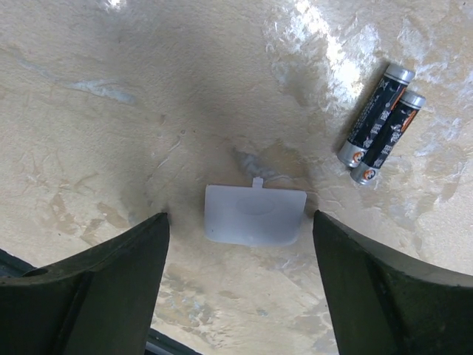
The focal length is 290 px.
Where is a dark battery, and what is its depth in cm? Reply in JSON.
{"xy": [411, 101], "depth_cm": 11.0}
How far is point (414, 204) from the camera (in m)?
0.149
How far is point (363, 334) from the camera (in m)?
0.086
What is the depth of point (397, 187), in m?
0.143
